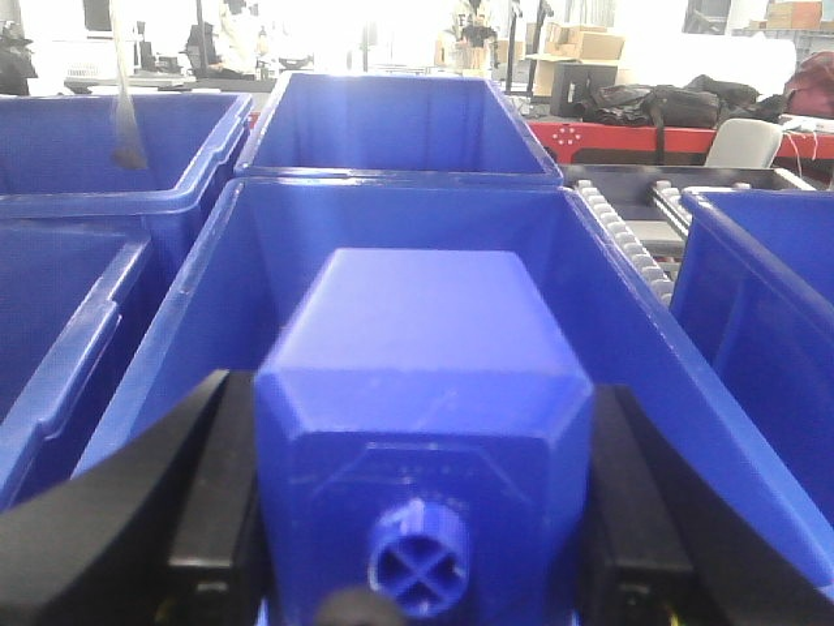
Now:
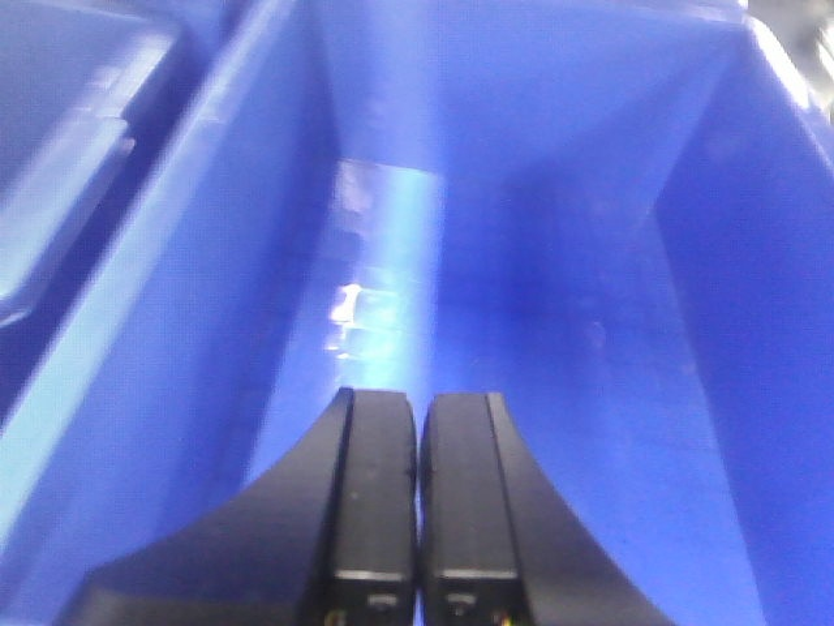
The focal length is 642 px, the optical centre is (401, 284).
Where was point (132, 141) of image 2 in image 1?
[119, 316]
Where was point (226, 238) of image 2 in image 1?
[194, 376]
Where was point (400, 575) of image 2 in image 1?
moved
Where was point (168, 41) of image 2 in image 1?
[140, 246]
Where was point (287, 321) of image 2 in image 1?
hidden
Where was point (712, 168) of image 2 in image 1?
[561, 292]
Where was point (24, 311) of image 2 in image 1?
[58, 431]
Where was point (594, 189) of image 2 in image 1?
hidden
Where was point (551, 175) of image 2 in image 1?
hidden
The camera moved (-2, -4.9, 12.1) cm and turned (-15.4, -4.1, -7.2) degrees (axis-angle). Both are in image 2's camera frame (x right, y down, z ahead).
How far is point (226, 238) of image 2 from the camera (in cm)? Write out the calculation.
Same point in image 1: (194, 376)
Lens distortion: small
With the camera's turn undone = (194, 376) rotated by (15.4, 4.1, 7.2) degrees = (244, 179)
Disparity in y = 179 - 238 = -59 px
Pixels from centre = 179 - 284 = -105 px
Depth = (focal length * move down - pixels from centre * move ahead) / disparity = (642 * (-4.9) - (-105) * 12.1) / (-59) = (-3145.8 - (-1270.5)) / (-59) = -1875.3 / (-59) = 31.8 cm
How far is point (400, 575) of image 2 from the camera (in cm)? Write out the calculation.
Same point in image 1: it moved, so can't triangulate
Depth ~ 7.9 cm
